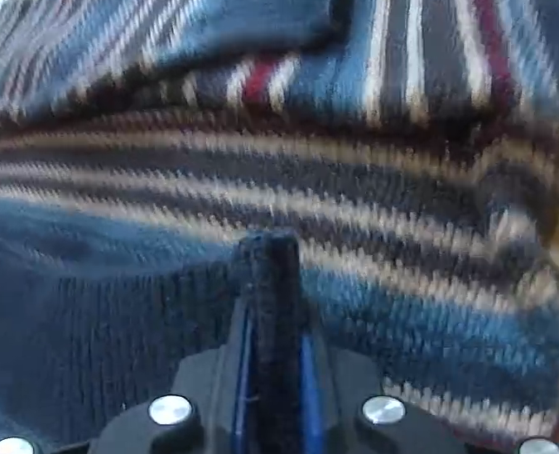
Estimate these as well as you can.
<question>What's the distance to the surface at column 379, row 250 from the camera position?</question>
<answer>I'd say 0.184 metres.</answer>
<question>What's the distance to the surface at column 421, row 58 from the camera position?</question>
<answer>I'd say 0.190 metres.</answer>
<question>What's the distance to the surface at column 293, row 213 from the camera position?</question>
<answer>I'd say 0.208 metres.</answer>
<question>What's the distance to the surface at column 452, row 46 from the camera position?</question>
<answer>I'd say 0.180 metres.</answer>
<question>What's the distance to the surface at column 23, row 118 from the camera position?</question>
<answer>I'd say 0.320 metres.</answer>
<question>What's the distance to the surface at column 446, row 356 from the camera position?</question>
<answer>I'd say 0.158 metres.</answer>
